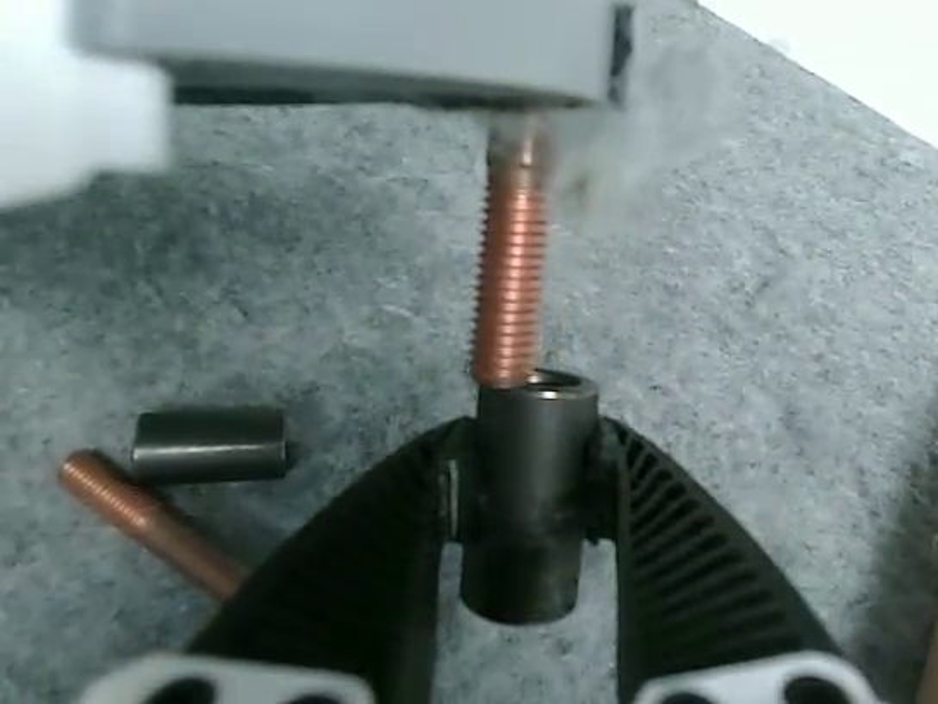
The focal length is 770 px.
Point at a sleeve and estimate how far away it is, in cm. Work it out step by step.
Position in the image: (212, 442)
Edge pixels: (207, 408), (212, 482)
Apparent size = √((212 − 207)² + (482 − 408)²) = 74 px
Real size ≈ 1.8 cm
Depth = focal length × real size / apparent size = 770 × 1.8 / 74 = 18.7 cm
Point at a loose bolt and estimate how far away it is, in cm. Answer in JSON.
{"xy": [145, 516], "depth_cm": 17.9}
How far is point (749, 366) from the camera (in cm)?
27.4
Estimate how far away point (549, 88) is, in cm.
8.2
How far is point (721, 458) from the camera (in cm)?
24.3
